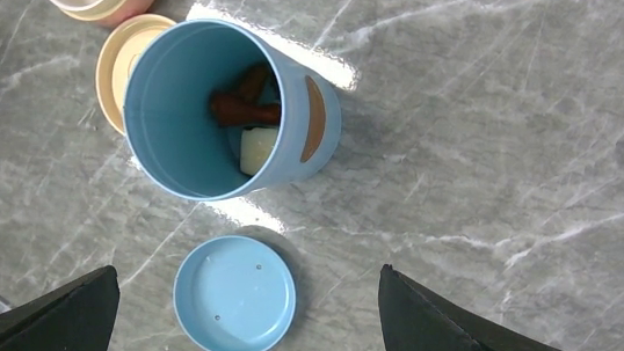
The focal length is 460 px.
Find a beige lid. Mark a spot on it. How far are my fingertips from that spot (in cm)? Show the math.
Where the fingertips would meet: pixel (245, 277), depth ≈ 14.9 cm
Beige lid: pixel (125, 44), depth ≈ 44.1 cm
Forward = object depth - fingertip depth = 44.1 - 14.9 = 29.2 cm
Right of the fingertips ≈ -12.6 cm
Down from the fingertips ≈ -19.0 cm
Straight-line distance = sqrt(forward^2 + right^2 + down^2) = sqrt(29.2^2 + (-12.6)^2 + (-19.0)^2) = 37.0 cm
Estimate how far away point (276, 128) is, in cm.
38.6
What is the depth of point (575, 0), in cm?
31.8
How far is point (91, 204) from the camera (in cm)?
49.7
